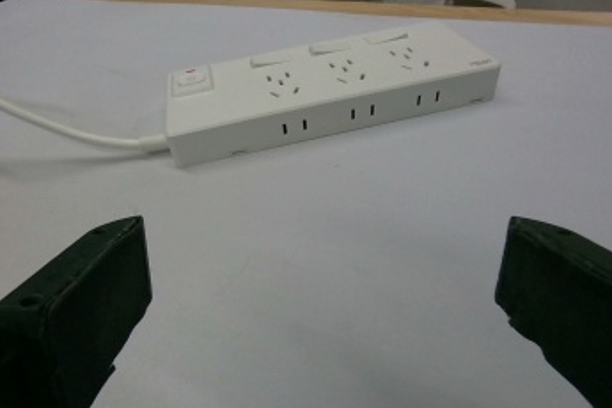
How far into the scene is the power strip at <277, 98>, counting from the camera (m)?
Answer:
Looks like 0.238 metres.
How long would the power strip at <277, 98> be if I held it up to a ruler (m)?
Answer:
Looks like 0.207 metres.
